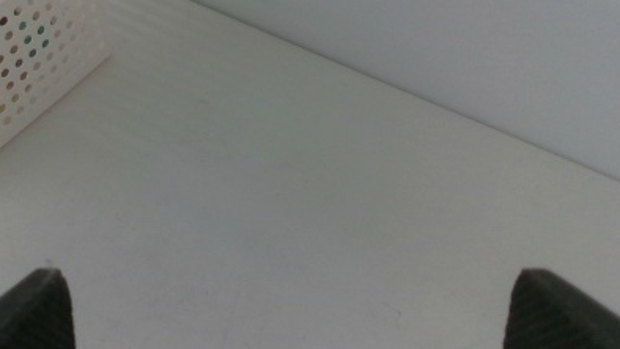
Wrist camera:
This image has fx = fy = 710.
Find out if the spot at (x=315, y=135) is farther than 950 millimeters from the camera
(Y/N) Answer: N
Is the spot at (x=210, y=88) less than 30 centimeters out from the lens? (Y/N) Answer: N
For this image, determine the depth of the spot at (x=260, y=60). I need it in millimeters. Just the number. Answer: 724
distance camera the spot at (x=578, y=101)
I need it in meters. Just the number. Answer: 0.614
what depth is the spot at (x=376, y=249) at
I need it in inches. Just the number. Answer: 23.6
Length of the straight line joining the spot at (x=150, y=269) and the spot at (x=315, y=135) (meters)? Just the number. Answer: 0.201
